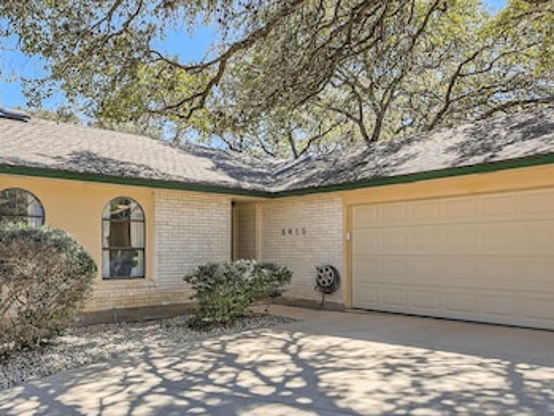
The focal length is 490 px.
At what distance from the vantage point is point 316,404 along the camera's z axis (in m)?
4.60

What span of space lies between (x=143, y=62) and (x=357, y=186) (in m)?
5.05

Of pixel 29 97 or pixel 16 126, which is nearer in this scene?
pixel 29 97

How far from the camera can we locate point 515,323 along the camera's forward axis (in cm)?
902

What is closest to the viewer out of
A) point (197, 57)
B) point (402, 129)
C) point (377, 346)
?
point (377, 346)

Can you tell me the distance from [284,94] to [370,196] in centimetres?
310

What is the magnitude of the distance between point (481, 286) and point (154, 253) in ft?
20.7

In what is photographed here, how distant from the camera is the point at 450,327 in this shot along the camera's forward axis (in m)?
8.93

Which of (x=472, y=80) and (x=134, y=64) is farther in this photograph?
(x=472, y=80)

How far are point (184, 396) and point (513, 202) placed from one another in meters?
7.00

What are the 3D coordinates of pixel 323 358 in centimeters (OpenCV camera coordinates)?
(58, 199, 653)

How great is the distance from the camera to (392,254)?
10676mm

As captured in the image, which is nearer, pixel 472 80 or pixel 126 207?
pixel 126 207

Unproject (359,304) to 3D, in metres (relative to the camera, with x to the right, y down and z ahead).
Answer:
(1.77, 2.14, 11.11)

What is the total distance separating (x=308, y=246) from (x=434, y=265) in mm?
2921

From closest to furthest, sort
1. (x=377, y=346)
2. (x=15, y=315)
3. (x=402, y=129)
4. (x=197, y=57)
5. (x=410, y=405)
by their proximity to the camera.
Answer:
(x=410, y=405), (x=15, y=315), (x=377, y=346), (x=197, y=57), (x=402, y=129)

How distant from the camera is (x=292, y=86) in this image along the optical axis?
925 cm

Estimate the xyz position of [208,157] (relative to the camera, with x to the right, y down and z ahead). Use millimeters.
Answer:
(-1912, -1359, 13366)

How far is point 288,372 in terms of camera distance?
5.75 meters

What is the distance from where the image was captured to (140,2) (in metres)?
7.34

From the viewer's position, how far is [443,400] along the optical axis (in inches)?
190

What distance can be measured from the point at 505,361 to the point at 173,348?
437 centimetres

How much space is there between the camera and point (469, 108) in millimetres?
18476
